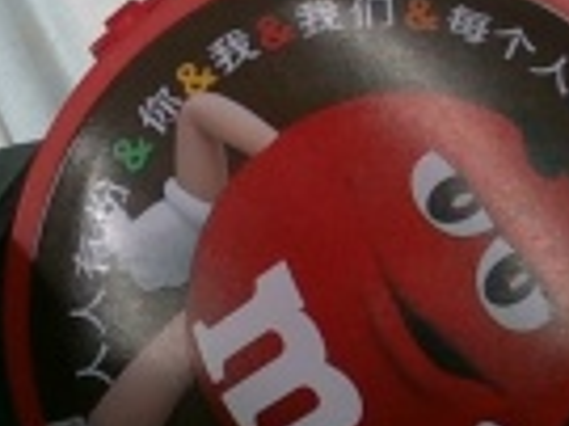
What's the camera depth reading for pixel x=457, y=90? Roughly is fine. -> around 7 centimetres
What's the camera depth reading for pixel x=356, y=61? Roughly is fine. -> around 7 centimetres
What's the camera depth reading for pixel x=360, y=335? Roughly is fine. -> around 7 centimetres
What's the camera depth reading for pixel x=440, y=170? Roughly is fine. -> around 7 centimetres
